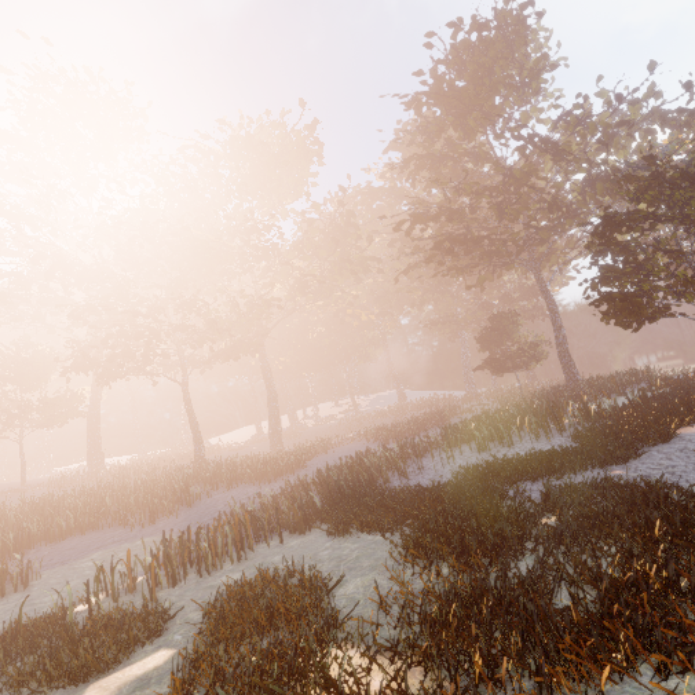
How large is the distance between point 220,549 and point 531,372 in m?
49.9

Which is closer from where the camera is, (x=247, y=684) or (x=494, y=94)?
(x=247, y=684)

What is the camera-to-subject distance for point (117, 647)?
25.2ft

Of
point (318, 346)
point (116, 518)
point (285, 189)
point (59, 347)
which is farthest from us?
point (318, 346)

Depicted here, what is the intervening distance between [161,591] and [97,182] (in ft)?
143

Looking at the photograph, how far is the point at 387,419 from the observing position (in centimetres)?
5560

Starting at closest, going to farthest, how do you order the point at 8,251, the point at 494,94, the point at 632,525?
the point at 632,525 < the point at 494,94 < the point at 8,251

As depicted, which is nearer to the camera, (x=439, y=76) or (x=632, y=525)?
(x=632, y=525)

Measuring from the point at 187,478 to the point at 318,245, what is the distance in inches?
932

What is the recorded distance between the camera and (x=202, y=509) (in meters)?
24.1

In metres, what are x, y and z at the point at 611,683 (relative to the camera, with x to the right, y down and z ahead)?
(2.50, 3.17, 4.56)

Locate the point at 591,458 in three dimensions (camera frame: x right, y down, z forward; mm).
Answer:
(6864, 3095, 13076)

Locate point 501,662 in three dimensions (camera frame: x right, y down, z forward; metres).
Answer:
(1.68, 3.44, 5.19)

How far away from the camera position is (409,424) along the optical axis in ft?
111

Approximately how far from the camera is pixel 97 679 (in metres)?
7.23

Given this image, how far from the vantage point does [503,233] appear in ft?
93.8

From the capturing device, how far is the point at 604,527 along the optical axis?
776cm

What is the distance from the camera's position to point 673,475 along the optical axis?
33.1ft

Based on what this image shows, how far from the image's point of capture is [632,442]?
1316cm

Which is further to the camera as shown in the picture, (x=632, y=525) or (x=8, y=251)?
(x=8, y=251)

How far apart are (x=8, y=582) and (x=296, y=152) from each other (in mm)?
44826

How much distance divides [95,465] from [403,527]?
41.9 meters

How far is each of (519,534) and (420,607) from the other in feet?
9.27
